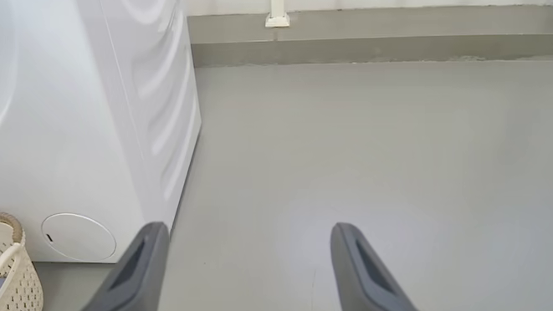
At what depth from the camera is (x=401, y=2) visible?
1.319m

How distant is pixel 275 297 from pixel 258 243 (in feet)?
0.331

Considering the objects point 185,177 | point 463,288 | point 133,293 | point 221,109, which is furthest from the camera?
point 221,109

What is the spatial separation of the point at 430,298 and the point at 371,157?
320mm

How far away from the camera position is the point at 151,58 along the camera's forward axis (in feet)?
1.828

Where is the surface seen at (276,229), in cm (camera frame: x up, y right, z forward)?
(-12.0, -0.1, 67.3)

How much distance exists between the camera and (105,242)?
22.02 inches

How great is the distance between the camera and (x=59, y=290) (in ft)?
1.880

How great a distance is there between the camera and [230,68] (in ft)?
3.893

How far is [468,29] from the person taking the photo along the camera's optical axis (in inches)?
45.37

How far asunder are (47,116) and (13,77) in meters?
0.052

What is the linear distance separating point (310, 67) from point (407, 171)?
0.494m

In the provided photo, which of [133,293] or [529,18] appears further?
[529,18]

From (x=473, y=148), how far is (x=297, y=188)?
35.7 cm

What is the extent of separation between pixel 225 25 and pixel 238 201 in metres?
0.689

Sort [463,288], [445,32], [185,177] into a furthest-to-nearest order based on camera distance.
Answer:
[445,32] > [185,177] > [463,288]

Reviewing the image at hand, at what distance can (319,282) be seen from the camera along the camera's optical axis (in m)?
0.588

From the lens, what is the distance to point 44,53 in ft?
1.285

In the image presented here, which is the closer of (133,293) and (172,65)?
(133,293)

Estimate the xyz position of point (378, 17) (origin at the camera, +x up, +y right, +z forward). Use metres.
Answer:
(0.406, 0.297, 1.267)

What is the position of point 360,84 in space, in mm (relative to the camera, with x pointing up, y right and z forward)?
(178, 207, 1073)

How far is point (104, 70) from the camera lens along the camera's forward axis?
1.371 feet
